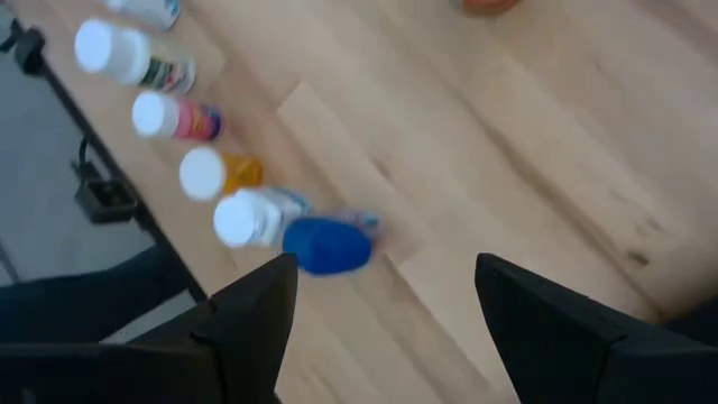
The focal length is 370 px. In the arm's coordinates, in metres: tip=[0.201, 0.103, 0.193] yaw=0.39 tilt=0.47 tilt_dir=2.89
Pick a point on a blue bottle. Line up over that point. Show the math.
Blue bottle: at (325, 247)
Spot straight below the gripper: (466, 207)
Offset right in the picture ≈ -0.083 m
Offset up in the picture ≈ -0.024 m
Picture right, in the arm's axes = (cos(yaw), sin(yaw)) = (cos(0.39), sin(0.39)) = (0.925, 0.380)
Picture up, in the arm's axes = (-sin(yaw), cos(yaw)) = (-0.380, 0.925)
Move = offset right × picture right + offset up × picture up = -0.083 × (0.925, 0.380) + (-0.024) × (-0.380, 0.925) = (-0.068, -0.054) m
New position = tip + move = (0.201, 0.103) + (-0.068, -0.054) = (0.133, 0.049) m
Length of the move = √((-0.068)² + (-0.054)²) = 0.087 m
Lined up already (within 0.02 m)? 0.087 ≥ 0.02, so no
